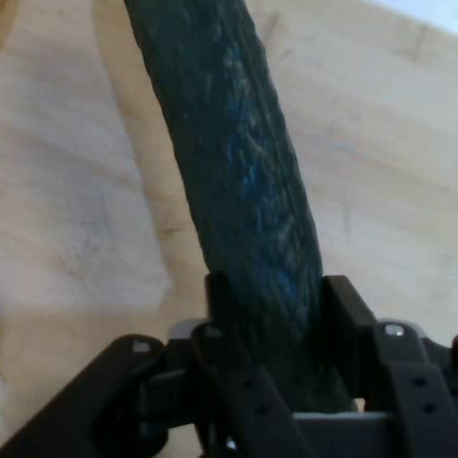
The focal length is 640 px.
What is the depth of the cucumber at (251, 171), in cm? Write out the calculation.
True size ≈ 3.1 cm
Edge pixels: (186, 190), (295, 159)
Size in pixels = √((295 - 186)² + (190 - 159)²) = 113 px
Depth = focal length × true size / size in pixels = 640 × 3.1 / 113 = 17.6 cm
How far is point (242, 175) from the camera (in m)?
0.169
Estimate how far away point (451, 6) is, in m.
0.290
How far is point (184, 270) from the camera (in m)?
0.261
